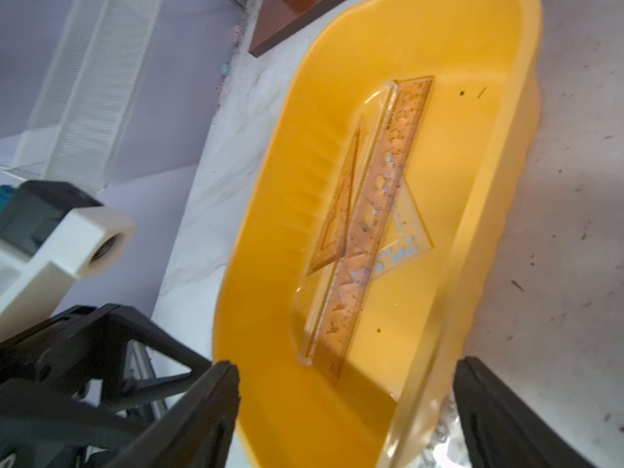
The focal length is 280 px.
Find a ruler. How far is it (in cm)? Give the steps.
Position in the image: (389, 155)
Endpoints: (323, 371), (413, 79)
Span in pixels = √((413 − 323)² + (371 − 79)²) = 306 px
Physical span ≈ 21.6 cm
Distance = focal length × physical span ÷ span in pixels = 280 × 21.6 ÷ 306 = 19.8 cm
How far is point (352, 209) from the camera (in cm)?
22.8
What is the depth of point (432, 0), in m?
0.164
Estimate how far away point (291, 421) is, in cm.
17.2
